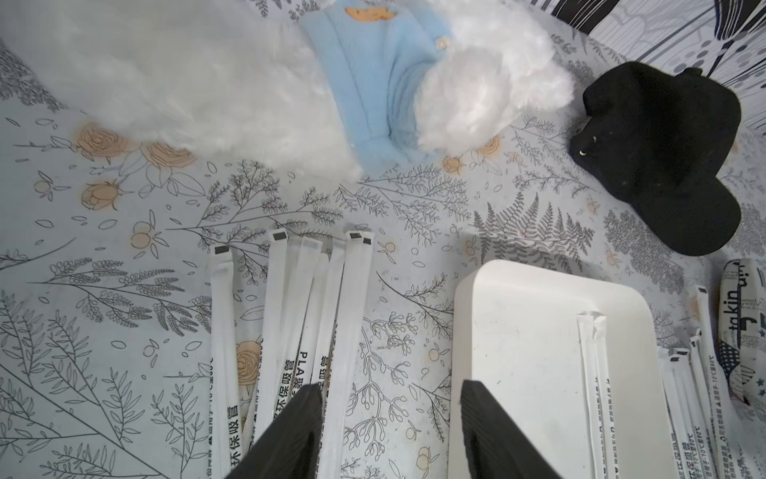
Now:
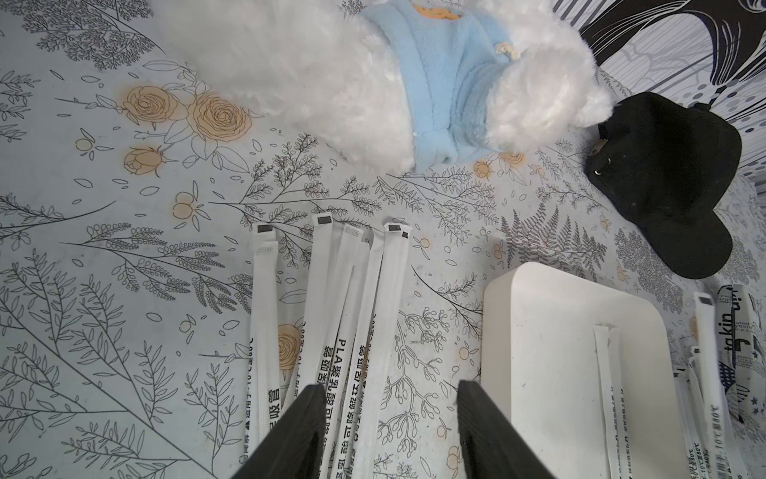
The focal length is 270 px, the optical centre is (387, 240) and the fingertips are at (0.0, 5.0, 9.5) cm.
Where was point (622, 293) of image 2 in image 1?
[600, 282]
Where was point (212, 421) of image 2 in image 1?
[178, 438]
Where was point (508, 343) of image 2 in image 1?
[469, 345]
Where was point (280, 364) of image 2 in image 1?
[241, 380]
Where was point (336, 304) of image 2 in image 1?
[296, 318]
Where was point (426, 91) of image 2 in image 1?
[357, 101]
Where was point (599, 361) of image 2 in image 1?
[583, 352]
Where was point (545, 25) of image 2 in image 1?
[491, 11]
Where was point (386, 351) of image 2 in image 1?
[349, 359]
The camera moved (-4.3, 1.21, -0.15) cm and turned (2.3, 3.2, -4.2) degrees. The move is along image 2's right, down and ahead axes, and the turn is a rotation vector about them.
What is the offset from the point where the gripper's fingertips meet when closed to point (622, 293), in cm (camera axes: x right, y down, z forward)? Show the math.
Match in image 1: (600, 282)
Lens distortion: small
Corrected for the turn = (600, 282) rotated by (-2.3, -3.2, 4.2) degrees = (574, 306)
Parallax in x = 574 - 622 = -48 px
Pixels from centre = 574 - 387 = 187 px
Depth = (focal length · move right - pixels from centre · move ahead) / parallax = (270 · (-4.3) - 187 · (-0.15)) / (-48) = (-1161 - (-28.05)) / (-48) = -1132.95 / (-48) = 23.6 cm
Right of the camera ≈ 20.5 cm
Down from the camera ≈ 4.2 cm
Offset = (right, down, depth) - fingertips = (20.5, 4.2, 23.6) - (0.0, 5.0, 9.5) = (20.5, -0.8, 14.1) cm
Between the fingers? no
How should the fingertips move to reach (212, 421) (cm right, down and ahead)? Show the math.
Match in image 1: (178, 438)
Lens distortion: small
Corrected for the turn = (178, 438) rotated by (-2.3, -3.2, 4.2) degrees = (130, 448)
Parallax in x = 130 - 212 = -82 px
Pixels from centre = 130 - 387 = -257 px
Depth = (focal length · move right - pixels from centre · move ahead) / parallax = (270 · (-4.3) - (-257) · (-0.15)) / (-82) = (-1161 - 38.55) / (-82) = -1199.55 / (-82) = 14.6 cm
Right of the camera ≈ -9.5 cm
Down from the camera ≈ 9.1 cm
Offset = (right, down, depth) - fingertips = (-9.5, 9.1, 14.6) - (0.0, 5.0, 9.5) = (-9.5, 4.1, 5.1) cm
Between the fingers? no
